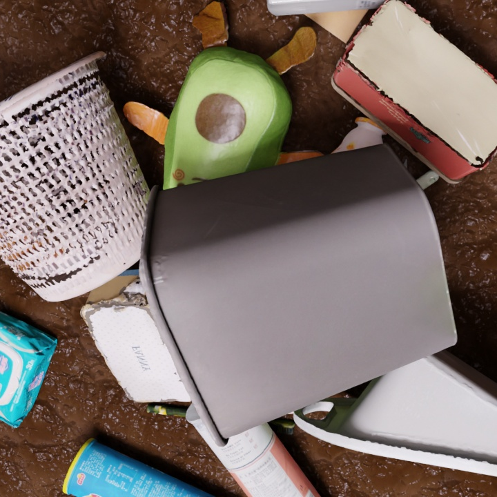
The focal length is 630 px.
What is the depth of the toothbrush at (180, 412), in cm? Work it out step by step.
Opposite edges: (147, 405), (293, 427)
Physical size across the line of sight ≈ 18.1 cm
Size in pixels = √((293 − 147)² + (427 − 405)²) = 148 px
Depth = focal length × physical size ÷ size in pixels = 630 × 18.1 ÷ 148 = 77.0 cm
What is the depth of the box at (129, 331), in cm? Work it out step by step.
Opposite edges: (115, 278), (168, 402)
Physical size across the line of sight ≈ 15.0 cm
Size in pixels = √((168 − 115)² + (402 − 278)²) = 135 px
Depth = focal length × physical size ÷ size in pixels = 630 × 15.0 ÷ 135 = 70.0 cm
